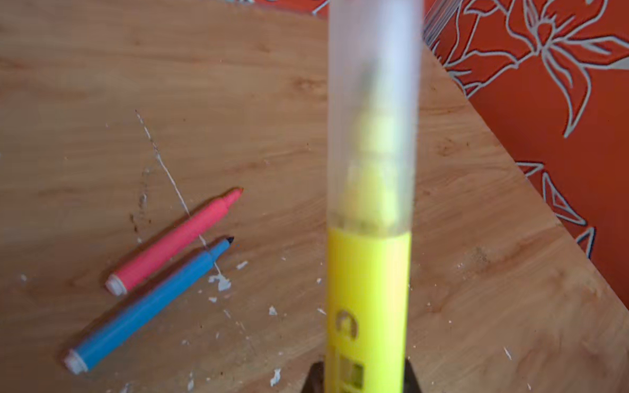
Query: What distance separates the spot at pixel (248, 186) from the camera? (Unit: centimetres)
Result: 35.1 cm.
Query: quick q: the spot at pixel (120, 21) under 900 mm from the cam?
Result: yep
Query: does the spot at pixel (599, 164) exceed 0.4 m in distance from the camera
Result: yep
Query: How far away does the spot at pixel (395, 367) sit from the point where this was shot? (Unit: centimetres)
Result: 6.3 cm.
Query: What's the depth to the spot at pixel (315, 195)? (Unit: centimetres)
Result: The depth is 37.6 cm.
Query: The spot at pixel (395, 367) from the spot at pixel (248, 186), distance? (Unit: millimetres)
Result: Looks like 300 mm.
